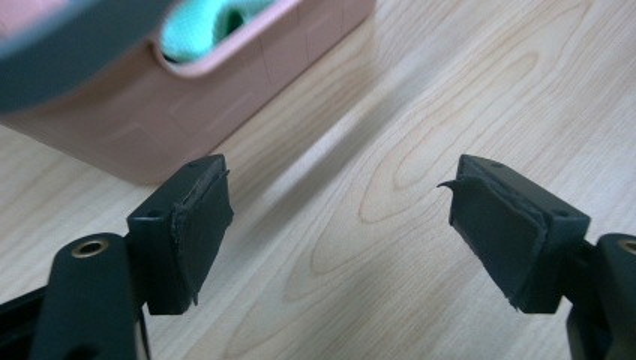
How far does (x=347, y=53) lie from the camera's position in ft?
0.578

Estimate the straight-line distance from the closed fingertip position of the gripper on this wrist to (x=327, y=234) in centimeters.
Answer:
3.8

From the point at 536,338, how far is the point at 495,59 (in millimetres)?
132

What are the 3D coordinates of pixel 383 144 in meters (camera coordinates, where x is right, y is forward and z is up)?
(0.031, 0.156, 0.017)

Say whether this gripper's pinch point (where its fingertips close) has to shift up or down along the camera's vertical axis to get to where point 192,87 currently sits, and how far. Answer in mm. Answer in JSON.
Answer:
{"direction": "up", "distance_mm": 35}

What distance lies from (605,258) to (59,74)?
12.5cm

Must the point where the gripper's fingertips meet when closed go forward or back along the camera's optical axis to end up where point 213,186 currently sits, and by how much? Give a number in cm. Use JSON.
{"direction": "back", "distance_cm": 1.9}

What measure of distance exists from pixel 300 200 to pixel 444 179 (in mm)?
66

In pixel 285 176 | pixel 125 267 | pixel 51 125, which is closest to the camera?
pixel 125 267

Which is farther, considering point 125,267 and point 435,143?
point 435,143

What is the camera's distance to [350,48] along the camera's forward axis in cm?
17.7

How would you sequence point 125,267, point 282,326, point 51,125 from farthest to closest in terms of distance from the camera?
1. point 282,326
2. point 51,125
3. point 125,267

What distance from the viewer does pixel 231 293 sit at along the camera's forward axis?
13.6cm

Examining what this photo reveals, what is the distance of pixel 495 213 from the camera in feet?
0.279

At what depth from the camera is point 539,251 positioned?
7.1 centimetres

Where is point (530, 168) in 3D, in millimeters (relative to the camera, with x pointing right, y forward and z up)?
(96, 147, 5)

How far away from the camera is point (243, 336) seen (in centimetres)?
13.0

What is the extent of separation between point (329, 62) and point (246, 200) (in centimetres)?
8.6

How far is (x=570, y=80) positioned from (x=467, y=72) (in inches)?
1.98

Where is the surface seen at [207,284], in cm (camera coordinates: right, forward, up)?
(-4.7, 13.8, -4.4)

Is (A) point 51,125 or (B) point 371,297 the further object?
(B) point 371,297

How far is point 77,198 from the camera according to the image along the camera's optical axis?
15.6 cm

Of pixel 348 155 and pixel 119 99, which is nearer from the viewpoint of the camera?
pixel 119 99

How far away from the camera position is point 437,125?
15.8 cm

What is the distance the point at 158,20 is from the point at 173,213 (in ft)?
0.173

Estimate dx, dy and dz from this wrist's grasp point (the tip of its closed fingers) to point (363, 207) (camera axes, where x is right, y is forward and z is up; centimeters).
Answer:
(1.0, 3.4, -1.0)

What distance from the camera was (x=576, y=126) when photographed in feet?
0.501
